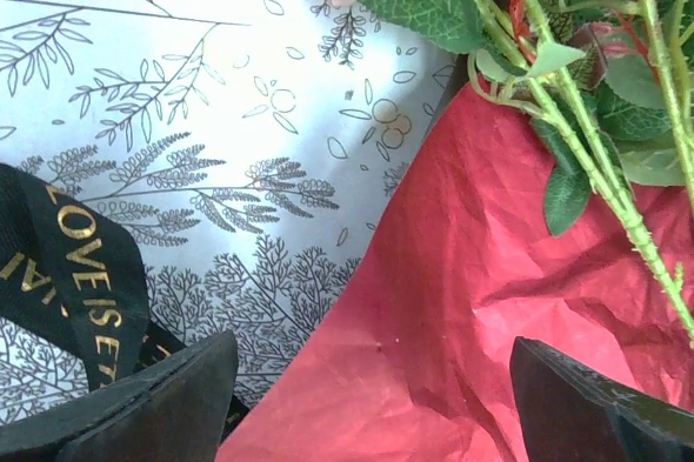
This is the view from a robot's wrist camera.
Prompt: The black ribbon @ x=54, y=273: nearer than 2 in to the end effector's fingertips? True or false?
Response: False

